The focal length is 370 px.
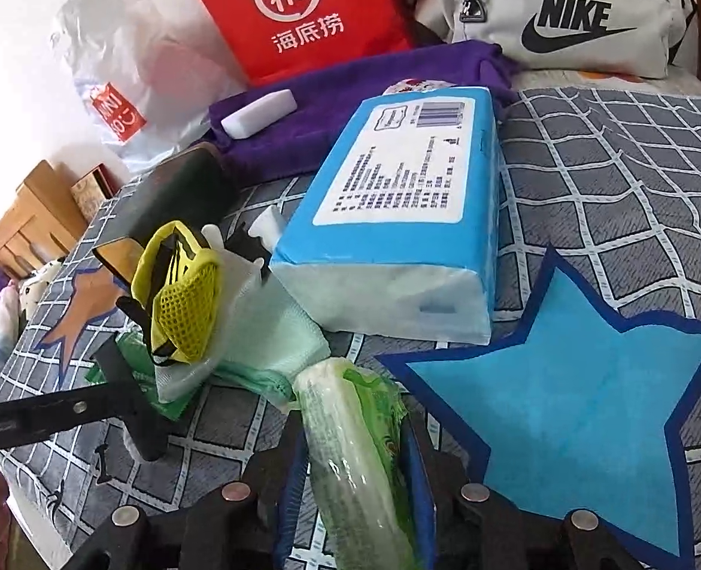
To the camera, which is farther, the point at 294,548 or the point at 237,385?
the point at 237,385

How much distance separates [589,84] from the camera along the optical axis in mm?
291

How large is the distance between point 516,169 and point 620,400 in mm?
166

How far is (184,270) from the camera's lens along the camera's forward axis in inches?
7.44

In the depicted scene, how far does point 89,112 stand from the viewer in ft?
1.462

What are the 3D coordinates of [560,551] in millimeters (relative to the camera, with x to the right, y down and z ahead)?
(45, 55, 54)

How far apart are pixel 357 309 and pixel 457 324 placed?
0.145 feet

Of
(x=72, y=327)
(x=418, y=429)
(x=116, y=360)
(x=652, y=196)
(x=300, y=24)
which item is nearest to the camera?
(x=418, y=429)

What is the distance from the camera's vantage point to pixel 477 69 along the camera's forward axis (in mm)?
309

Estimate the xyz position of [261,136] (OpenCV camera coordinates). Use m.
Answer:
(-0.102, -0.174, 0.397)

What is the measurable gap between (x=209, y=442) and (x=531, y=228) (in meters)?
0.210

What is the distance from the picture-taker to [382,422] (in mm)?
100

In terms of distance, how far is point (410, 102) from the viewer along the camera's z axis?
8.15 inches

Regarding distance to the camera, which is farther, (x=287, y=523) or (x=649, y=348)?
(x=649, y=348)

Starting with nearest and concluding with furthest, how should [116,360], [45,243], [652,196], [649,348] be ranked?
[649,348] < [652,196] < [116,360] < [45,243]

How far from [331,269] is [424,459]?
84 mm

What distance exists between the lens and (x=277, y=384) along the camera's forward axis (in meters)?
0.164

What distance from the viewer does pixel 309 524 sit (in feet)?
0.427

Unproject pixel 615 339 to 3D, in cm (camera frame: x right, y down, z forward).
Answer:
(11.6, 2.0, 13.0)

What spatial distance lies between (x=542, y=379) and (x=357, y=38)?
0.432m

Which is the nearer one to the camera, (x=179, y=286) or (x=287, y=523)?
(x=287, y=523)

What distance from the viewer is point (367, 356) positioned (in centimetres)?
17.2

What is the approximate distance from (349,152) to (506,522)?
18.0cm
